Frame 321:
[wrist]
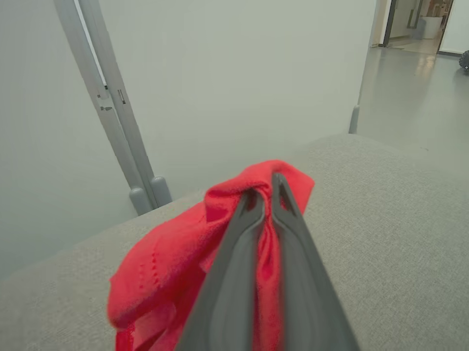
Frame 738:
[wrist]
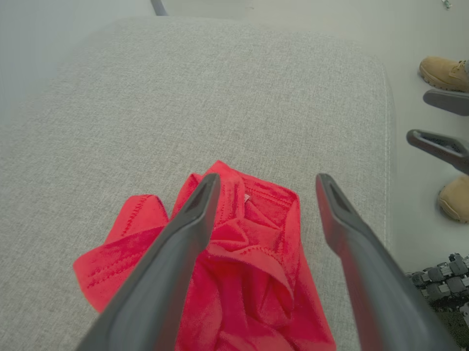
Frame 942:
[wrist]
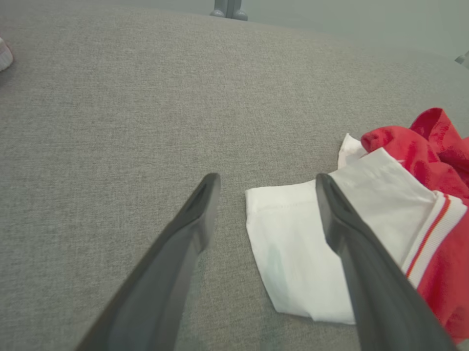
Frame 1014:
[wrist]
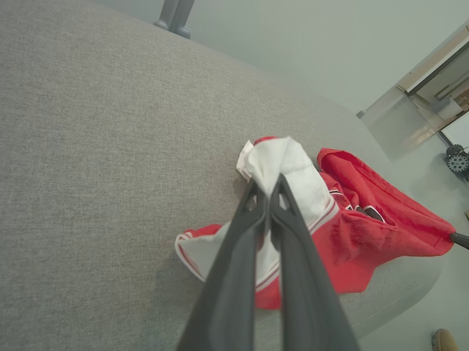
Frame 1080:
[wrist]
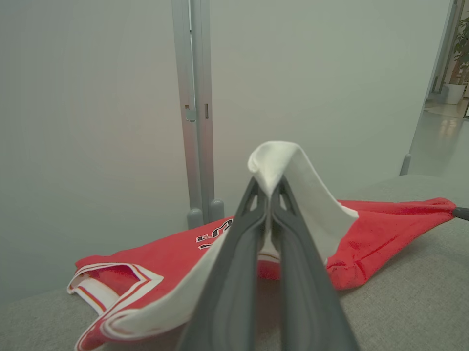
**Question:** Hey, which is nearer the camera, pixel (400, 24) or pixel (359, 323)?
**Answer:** pixel (359, 323)

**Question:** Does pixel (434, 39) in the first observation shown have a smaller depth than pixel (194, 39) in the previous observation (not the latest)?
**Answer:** no

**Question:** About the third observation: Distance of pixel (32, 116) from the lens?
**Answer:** 18.7 centimeters

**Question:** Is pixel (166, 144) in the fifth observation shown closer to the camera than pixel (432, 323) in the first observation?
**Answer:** no

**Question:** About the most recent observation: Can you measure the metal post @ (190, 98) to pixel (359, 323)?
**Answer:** 49.5 centimeters

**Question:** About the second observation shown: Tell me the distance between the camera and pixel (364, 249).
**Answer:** 6.8 centimeters

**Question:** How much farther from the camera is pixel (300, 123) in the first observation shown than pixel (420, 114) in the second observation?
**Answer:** 30.2 centimeters

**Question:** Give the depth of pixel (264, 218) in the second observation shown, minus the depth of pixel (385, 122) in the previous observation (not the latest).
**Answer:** -217.7 centimeters

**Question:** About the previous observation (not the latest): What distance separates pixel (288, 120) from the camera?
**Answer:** 40.1 centimeters

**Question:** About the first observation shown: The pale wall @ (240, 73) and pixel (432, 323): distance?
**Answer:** 70.4 centimeters

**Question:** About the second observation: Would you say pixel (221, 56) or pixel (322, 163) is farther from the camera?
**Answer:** pixel (221, 56)

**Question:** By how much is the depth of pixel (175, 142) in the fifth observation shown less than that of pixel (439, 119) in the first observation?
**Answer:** 94.5 centimeters

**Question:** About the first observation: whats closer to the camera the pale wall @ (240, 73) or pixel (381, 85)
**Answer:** the pale wall @ (240, 73)

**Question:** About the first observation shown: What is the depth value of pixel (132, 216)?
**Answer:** 74.3 centimeters

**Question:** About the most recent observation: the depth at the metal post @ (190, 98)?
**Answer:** 53.4 centimeters

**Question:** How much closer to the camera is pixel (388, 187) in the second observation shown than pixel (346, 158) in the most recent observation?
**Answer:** 62.0 centimeters

